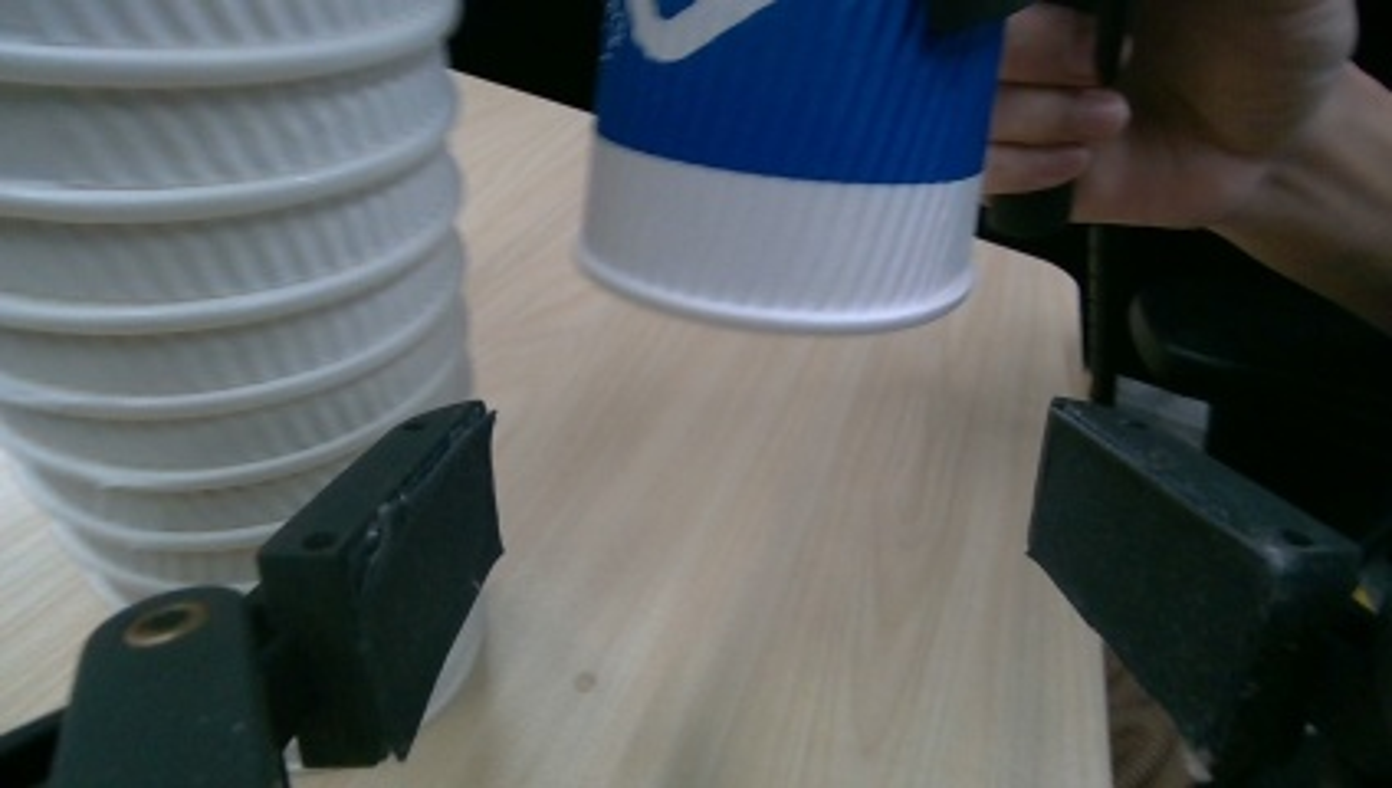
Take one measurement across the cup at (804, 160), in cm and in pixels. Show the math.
Actual span ≈ 6.4 cm
Endpoints: (596, 135), (977, 181)
Apparent span = √((977 − 596)² + (181 − 135)²) = 384 px
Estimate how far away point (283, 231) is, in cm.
9.1
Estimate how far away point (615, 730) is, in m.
0.195
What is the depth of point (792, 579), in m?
0.243
